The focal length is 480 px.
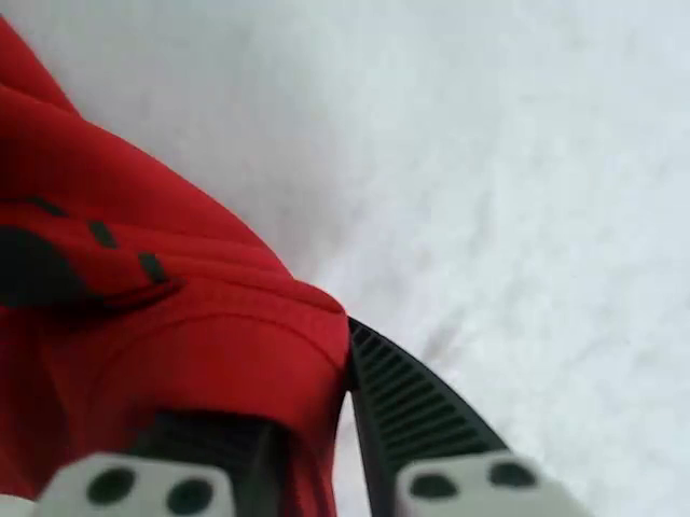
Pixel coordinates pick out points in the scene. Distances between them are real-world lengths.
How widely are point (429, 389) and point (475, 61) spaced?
0.262 feet

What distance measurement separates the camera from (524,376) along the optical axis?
152mm

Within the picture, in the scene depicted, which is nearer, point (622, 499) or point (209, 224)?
point (209, 224)

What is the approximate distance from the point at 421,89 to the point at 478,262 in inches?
1.98

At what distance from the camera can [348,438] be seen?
0.534 ft

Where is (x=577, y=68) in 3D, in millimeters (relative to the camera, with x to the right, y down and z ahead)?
(55, -47, 120)

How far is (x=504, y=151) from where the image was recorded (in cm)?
12.8

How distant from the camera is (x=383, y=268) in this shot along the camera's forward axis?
14.2 cm

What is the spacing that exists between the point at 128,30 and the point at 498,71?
0.093 meters

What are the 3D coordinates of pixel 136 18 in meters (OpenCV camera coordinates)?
(-0.055, -0.060, 0.121)

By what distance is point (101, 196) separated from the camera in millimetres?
125

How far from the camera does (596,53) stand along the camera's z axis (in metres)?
0.119

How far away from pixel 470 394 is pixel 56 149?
13.5cm

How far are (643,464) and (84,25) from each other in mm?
210

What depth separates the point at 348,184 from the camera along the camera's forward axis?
134 mm

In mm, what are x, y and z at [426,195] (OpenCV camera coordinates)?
(19, -17, 134)

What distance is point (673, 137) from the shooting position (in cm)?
12.5

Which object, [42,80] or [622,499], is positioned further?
[622,499]

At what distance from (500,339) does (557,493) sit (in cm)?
7.8

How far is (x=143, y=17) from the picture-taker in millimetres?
121

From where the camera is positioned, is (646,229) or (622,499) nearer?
(646,229)
